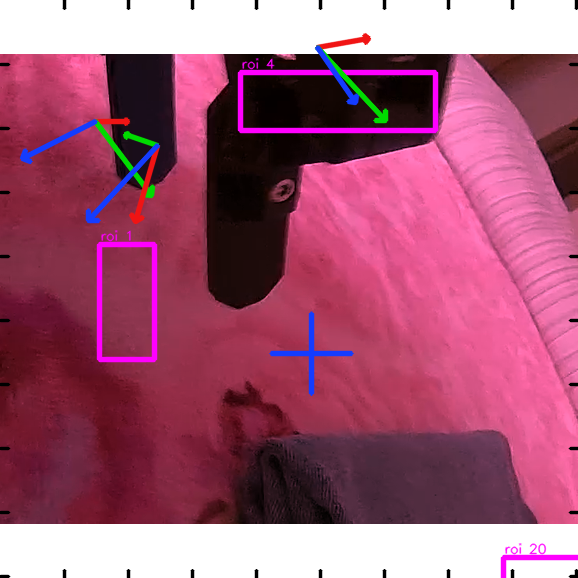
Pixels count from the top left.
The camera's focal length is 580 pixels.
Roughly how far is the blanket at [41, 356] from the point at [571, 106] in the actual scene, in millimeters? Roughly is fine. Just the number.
3039
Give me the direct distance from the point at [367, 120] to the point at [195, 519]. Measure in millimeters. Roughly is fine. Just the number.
118
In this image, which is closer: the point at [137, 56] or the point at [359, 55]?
point at [359, 55]
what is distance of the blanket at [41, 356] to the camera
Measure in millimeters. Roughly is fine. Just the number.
151
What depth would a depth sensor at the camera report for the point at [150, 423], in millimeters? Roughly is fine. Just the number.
166
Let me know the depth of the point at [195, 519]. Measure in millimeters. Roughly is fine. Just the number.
157
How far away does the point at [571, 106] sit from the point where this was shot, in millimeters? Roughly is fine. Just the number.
2628
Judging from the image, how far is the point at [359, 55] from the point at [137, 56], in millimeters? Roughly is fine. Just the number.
99
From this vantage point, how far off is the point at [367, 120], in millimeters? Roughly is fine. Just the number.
100
